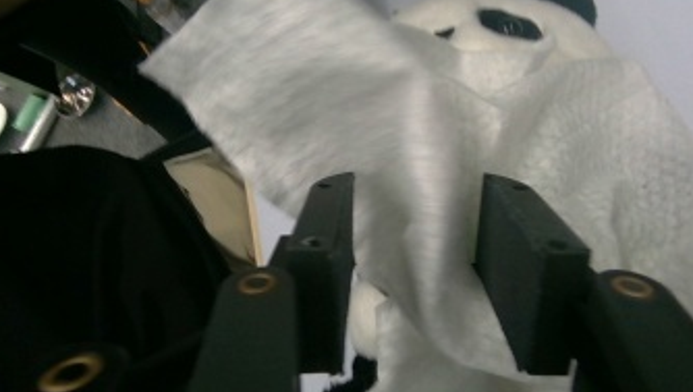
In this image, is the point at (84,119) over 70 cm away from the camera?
Yep.

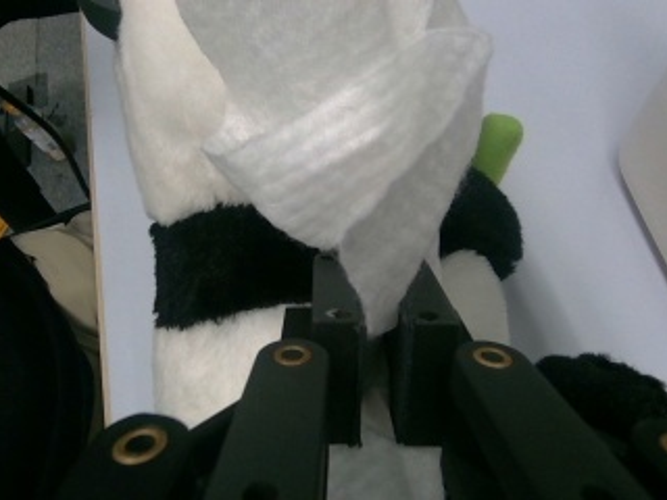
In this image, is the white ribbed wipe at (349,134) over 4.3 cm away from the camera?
Yep.

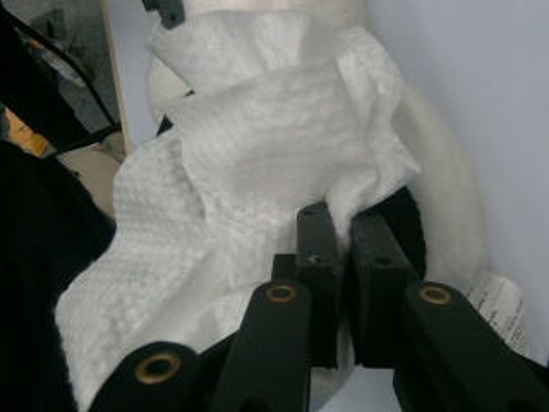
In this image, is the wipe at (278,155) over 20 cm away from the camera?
Nope.

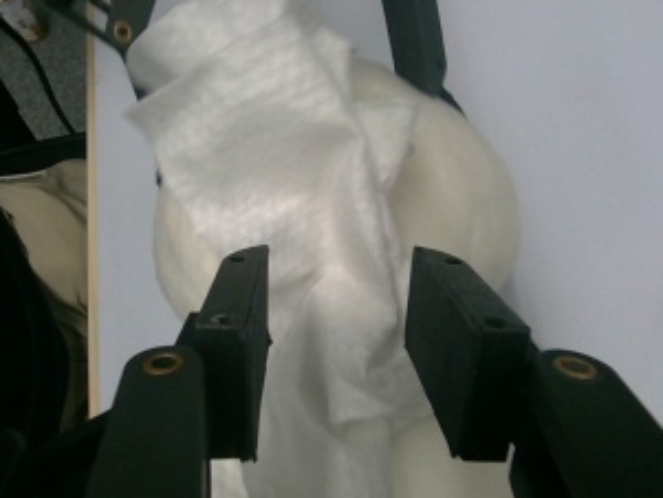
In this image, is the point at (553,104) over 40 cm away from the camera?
Nope.

